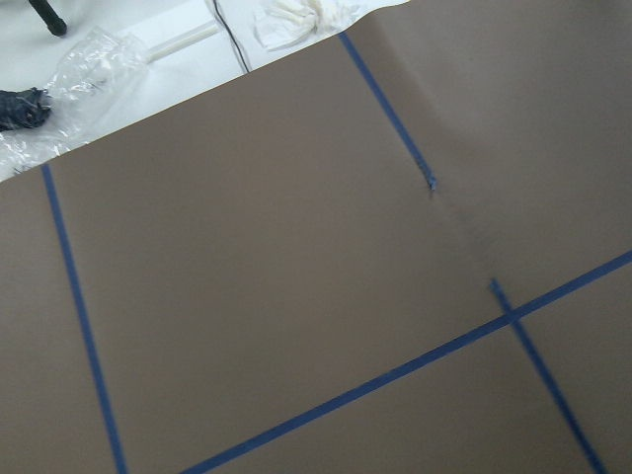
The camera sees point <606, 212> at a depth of 48 centimeters.
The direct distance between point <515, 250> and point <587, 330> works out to 10 centimeters.
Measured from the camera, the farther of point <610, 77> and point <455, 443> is point <610, 77>.
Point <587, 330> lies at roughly 44 centimeters from the camera.
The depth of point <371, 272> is 48 centimeters.
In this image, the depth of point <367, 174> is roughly 52 centimeters.
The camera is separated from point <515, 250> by 47 centimeters.
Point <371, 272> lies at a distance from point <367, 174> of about 11 centimeters.
